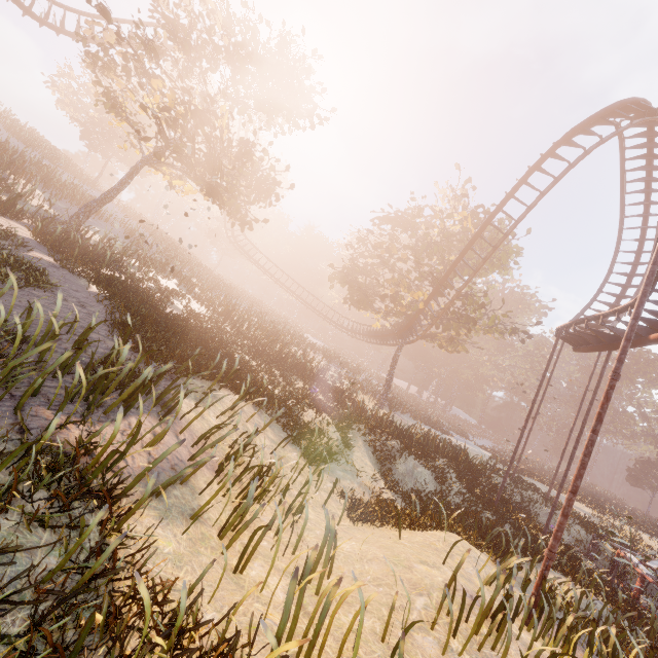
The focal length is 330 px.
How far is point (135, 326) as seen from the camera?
9188mm

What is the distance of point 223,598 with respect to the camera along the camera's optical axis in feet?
12.8

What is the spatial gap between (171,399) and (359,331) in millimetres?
35963

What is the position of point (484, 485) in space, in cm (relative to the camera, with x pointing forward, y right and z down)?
(1728, 818, 824)

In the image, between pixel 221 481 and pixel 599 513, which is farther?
pixel 599 513

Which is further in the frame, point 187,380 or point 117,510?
point 187,380

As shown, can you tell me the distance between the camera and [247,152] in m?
15.8

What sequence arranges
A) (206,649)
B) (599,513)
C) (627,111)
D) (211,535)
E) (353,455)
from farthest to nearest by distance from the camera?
(599,513)
(627,111)
(353,455)
(211,535)
(206,649)

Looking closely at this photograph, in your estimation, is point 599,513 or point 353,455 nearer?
point 353,455

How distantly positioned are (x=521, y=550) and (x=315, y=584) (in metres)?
10.4

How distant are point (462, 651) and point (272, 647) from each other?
355 centimetres

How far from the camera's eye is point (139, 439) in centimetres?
508

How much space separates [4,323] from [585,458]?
441 inches

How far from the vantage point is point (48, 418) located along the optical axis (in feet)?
14.1

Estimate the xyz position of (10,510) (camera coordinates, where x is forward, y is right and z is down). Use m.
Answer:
(3.07, -2.97, 1.69)

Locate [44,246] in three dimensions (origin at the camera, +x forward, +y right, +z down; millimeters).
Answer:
(12828, -11084, -3227)

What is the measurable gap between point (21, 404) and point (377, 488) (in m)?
10.3

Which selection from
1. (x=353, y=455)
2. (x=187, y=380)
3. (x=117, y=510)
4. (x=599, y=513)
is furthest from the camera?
(x=599, y=513)

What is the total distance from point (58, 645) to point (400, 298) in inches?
968

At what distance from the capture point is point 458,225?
34656 millimetres

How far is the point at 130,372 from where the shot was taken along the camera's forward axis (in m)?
6.55

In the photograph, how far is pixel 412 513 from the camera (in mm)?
10102

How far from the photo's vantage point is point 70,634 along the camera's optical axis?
8.82 feet
